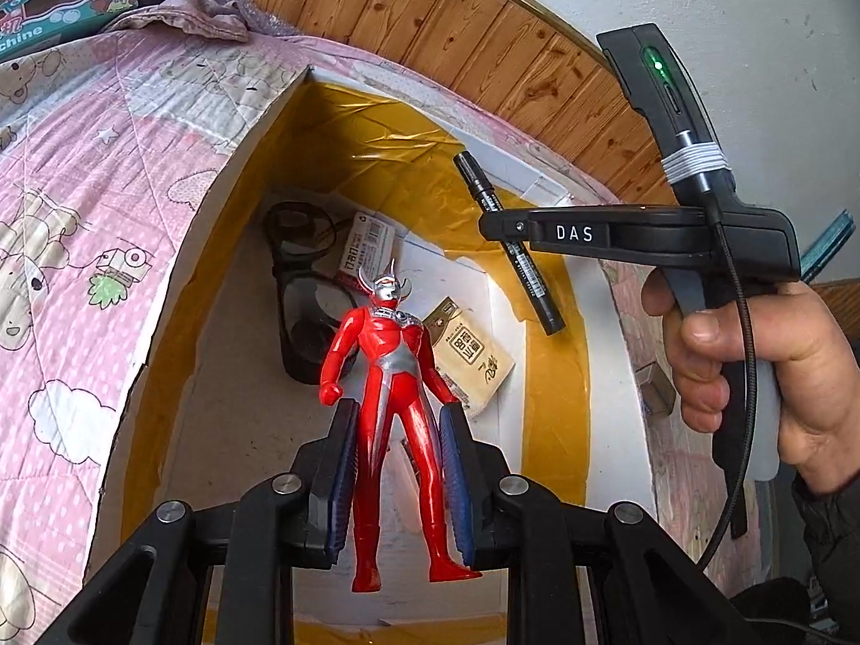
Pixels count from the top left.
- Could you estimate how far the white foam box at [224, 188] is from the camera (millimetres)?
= 149
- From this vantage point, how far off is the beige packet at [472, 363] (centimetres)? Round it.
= 27
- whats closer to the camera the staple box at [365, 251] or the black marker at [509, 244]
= black marker
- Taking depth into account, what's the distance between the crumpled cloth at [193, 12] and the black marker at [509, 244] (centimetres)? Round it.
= 49
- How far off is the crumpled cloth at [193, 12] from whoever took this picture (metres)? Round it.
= 0.33
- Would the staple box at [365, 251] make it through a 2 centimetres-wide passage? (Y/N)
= N
